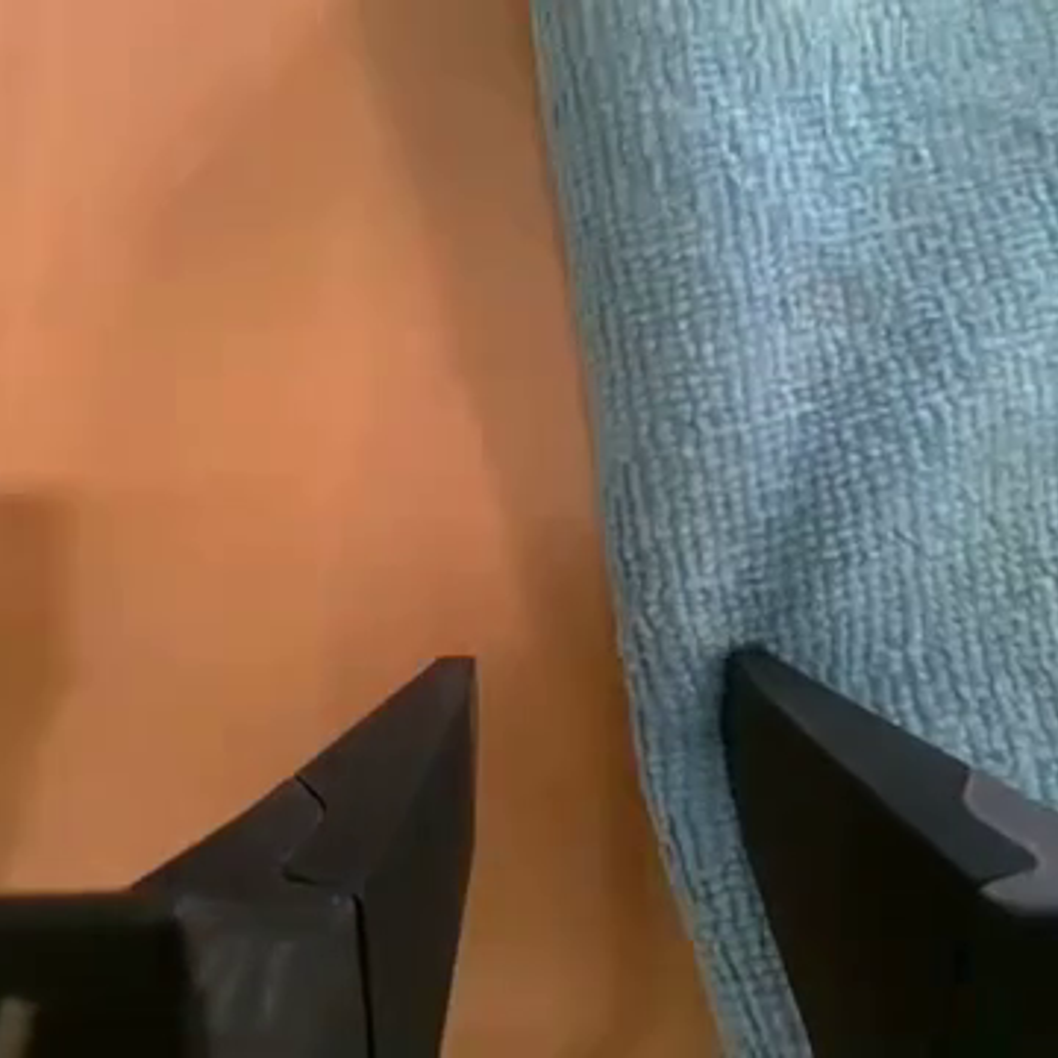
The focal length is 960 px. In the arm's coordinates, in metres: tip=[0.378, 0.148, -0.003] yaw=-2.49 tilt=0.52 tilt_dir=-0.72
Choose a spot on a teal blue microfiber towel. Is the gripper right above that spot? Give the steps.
Teal blue microfiber towel: pixel (1012, 245)
Going straight down, the gripper lands at: (606, 693)
Offset right in the picture: about 0.050 m
Offset up in the picture: about 0.054 m
Picture right, in the arm's axes = (cos(yaw), sin(yaw)) = (cos(-2.49), sin(-2.49)) = (-0.795, -0.606)
Picture up, in the arm's axes = (-sin(yaw), cos(yaw)) = (0.606, -0.795)
Move = offset right * picture right + offset up * picture up = 0.050 * (-0.795, -0.606) + 0.054 * (0.606, -0.795) = (-0.007, -0.073) m
New position = tip + move = (0.378, 0.148) + (-0.007, -0.073) = (0.371, 0.075) m
Length of the move = sqrt((-0.007)^2 + (-0.073)^2) = 0.073 m
Lined up (within 0.02 m)? 0.073 >= 0.02, so no
